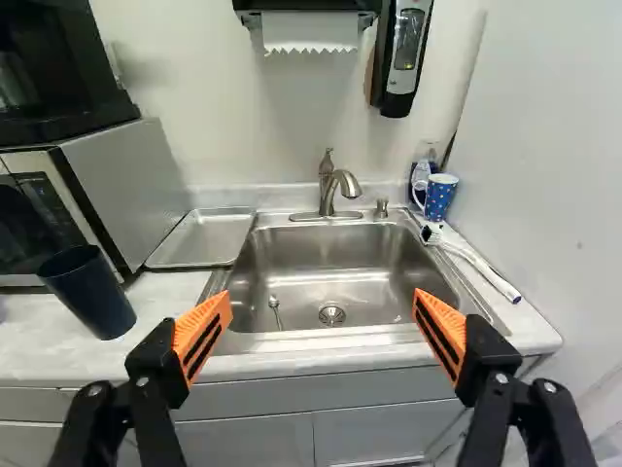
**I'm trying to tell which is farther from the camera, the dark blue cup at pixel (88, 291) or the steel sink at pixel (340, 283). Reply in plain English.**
Out of the dark blue cup at pixel (88, 291) and the steel sink at pixel (340, 283), the one further from the camera is the steel sink.

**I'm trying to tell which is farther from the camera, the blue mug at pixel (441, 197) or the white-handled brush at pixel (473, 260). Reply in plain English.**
Out of the blue mug at pixel (441, 197) and the white-handled brush at pixel (473, 260), the one further from the camera is the blue mug.

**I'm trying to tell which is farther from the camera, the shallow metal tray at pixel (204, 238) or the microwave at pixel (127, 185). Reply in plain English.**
Out of the shallow metal tray at pixel (204, 238) and the microwave at pixel (127, 185), the one further from the camera is the shallow metal tray.

